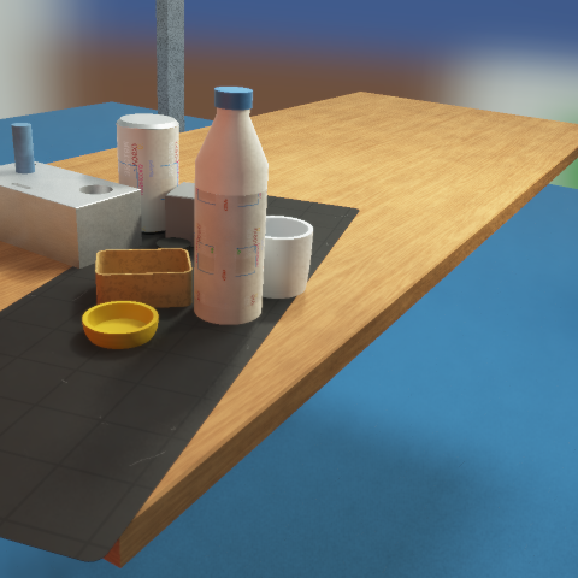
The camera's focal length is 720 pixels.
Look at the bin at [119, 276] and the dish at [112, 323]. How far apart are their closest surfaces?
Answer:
0.6 inches.
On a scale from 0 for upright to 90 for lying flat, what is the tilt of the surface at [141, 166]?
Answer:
0°.
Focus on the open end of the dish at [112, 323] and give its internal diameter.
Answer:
2.0 inches.
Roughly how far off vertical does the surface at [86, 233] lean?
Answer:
0°.
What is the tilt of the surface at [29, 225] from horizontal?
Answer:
90°.
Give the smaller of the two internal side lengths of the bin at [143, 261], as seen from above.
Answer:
2.2 inches.
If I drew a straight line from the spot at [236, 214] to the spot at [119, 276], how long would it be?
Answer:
4.8 inches.
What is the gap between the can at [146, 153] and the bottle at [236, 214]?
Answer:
6.8 inches.
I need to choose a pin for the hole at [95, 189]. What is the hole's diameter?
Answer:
1.3 inches.
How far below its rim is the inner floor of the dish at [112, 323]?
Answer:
0.5 inches.
